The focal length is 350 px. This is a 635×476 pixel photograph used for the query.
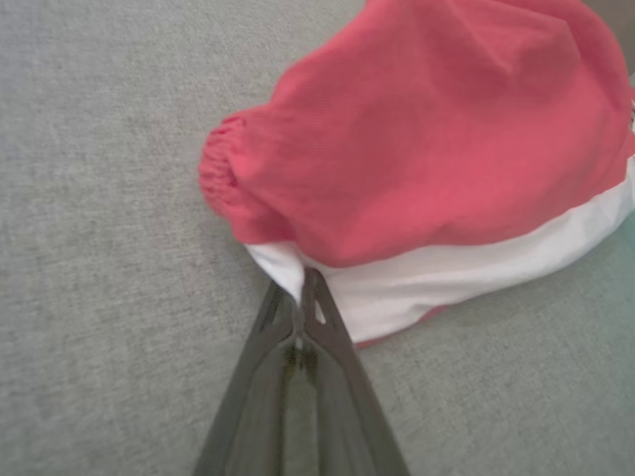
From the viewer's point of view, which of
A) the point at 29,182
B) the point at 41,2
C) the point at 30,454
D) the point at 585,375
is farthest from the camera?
the point at 585,375

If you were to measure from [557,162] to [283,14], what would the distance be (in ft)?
0.568

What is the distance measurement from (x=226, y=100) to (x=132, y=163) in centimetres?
5.3

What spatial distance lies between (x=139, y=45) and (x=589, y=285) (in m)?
0.255

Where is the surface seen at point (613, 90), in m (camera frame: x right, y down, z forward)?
(0.135, -0.068, 0.164)

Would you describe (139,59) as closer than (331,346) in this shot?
No

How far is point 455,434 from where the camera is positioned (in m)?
0.116

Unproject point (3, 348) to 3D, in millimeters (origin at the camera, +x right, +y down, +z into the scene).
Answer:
(-71, 25, 73)

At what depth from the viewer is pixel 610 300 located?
202 mm

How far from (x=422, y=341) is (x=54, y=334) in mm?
112

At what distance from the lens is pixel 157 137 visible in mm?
121

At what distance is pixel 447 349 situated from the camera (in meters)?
0.130

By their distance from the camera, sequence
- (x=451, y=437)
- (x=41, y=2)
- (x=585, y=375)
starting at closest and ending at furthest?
(x=451, y=437) < (x=41, y=2) < (x=585, y=375)

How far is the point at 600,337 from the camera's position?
0.181 metres

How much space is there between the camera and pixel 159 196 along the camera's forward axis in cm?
10.9

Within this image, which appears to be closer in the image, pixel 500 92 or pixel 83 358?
pixel 83 358

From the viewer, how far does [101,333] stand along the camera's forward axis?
0.083 metres

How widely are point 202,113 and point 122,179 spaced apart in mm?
45

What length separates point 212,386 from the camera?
0.291ft

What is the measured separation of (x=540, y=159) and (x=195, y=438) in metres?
0.143

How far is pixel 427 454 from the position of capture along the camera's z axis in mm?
108

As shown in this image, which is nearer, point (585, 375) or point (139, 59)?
point (139, 59)

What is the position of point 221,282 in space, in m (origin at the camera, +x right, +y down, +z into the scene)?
(-0.029, 0.013, 0.104)
